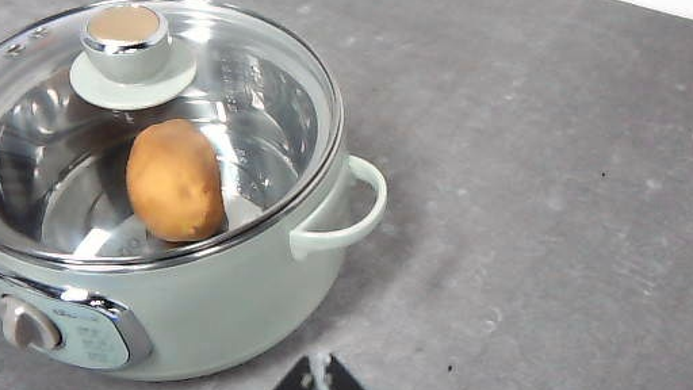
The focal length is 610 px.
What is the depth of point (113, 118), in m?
0.447
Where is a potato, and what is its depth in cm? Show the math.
Pixel: (175, 182)
Endpoints: (128, 187), (219, 176)
Apparent size = sqrt((219 - 128)^2 + (187 - 176)^2) = 92 px
True size ≈ 5.9 cm
Distance from the camera = focal length * true size / apparent size = 610 * 5.9 / 92 = 39.1 cm
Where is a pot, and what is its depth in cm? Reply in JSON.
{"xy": [213, 298], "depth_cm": 33.0}
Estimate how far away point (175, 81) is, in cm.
34.2
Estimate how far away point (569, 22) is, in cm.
67.0
